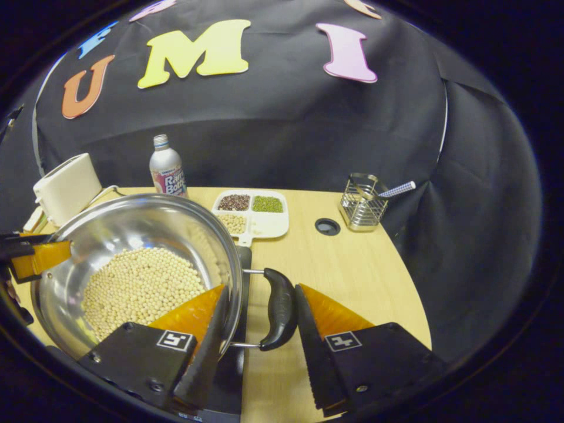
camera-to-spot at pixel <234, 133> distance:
0.504 m
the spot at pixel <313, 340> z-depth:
0.073 m
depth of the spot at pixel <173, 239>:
0.207 m
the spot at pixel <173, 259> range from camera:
0.201 m
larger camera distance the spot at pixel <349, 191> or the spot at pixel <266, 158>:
the spot at pixel <266, 158>
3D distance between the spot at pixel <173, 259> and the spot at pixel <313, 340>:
0.199 m
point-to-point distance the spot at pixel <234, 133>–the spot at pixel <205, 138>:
0.094 m
